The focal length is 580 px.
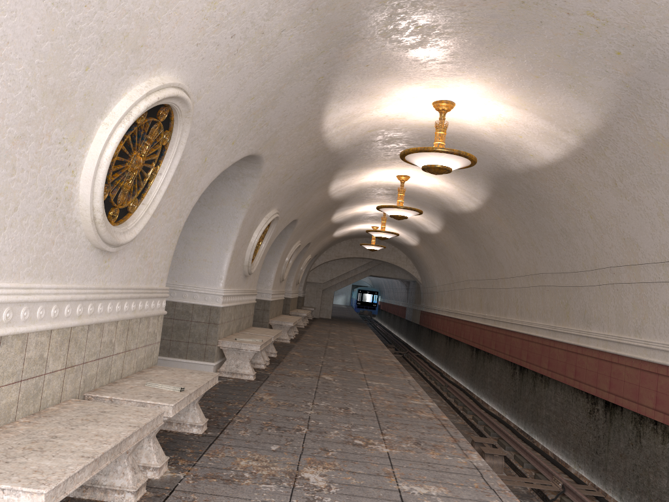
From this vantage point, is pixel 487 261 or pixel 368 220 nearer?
pixel 487 261

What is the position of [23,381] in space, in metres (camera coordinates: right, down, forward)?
(-1.66, 0.70, 3.10)

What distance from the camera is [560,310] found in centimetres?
1025

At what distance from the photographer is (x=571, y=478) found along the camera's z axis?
8808 mm

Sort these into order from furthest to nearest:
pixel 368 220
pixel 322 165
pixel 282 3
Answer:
pixel 368 220 > pixel 322 165 > pixel 282 3

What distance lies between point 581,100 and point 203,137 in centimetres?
408

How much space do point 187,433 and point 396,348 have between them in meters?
24.5

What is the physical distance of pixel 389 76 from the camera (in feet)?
21.6

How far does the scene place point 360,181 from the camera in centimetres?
1271

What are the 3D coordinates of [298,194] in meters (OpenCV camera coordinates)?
(-0.66, -1.03, 10.54)

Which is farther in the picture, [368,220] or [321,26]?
[368,220]

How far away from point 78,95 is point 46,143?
11.8 inches

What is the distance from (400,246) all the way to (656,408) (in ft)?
61.3

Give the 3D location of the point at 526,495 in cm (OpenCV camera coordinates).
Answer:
(269, 343, 814)

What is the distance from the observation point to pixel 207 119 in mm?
4715

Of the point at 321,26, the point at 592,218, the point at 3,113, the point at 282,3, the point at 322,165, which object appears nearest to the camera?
the point at 3,113

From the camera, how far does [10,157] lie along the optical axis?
263 centimetres

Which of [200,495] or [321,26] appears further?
[321,26]

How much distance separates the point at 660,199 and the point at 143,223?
5523mm

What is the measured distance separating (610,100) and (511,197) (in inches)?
176

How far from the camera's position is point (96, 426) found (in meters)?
3.13

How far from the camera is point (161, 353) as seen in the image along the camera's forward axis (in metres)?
8.12

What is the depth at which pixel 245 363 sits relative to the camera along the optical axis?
824cm
